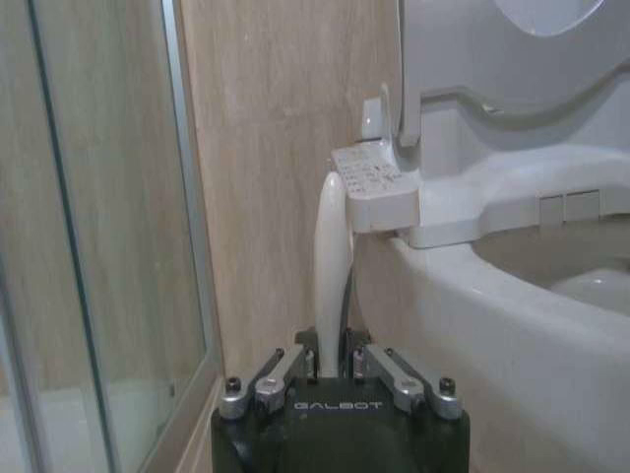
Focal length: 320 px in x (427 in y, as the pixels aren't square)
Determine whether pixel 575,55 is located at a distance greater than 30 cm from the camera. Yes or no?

yes

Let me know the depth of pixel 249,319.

About 76.2 cm.

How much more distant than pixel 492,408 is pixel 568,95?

Pixel 568,95 sits 16.0 cm further back.

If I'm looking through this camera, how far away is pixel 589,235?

Estimated at 42.8 cm.

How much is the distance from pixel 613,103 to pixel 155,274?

Close to 79.3 cm.

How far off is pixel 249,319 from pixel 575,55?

I get 68.7 cm.

